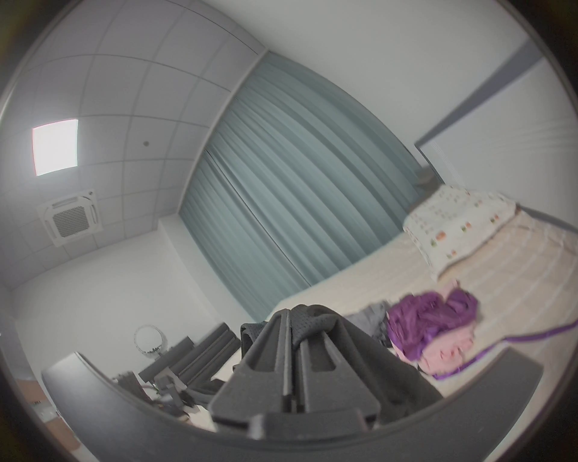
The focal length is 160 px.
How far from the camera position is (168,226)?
264.9 centimetres

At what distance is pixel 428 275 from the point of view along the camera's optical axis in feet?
1.611

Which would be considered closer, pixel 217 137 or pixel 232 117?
pixel 232 117

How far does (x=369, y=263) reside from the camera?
3.406ft

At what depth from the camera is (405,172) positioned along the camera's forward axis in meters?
1.130

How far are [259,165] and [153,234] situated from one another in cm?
278.5

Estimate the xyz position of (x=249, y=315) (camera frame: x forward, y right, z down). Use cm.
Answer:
(278.4, -76.8, 165.5)

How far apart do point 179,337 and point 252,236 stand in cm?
219.8

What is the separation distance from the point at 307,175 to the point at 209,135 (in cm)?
167.8

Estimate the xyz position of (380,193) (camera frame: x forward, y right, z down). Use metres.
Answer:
(1.280, 0.846, -0.347)

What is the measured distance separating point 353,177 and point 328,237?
2.178 feet

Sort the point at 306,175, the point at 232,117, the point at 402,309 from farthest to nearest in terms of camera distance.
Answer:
the point at 232,117, the point at 306,175, the point at 402,309

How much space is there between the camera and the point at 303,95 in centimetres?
130.4

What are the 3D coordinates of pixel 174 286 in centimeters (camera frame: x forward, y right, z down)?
(243.4, -214.6, 103.9)

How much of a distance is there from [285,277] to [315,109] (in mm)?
1999

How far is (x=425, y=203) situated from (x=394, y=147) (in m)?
0.631

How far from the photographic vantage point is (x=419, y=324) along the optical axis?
11.38 inches

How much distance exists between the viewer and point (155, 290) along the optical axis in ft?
7.098

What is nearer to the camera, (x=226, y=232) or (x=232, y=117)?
(x=232, y=117)

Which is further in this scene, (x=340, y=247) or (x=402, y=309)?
(x=340, y=247)

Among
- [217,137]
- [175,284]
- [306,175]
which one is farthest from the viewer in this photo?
[175,284]

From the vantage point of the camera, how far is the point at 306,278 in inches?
74.54

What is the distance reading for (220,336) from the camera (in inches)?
86.32
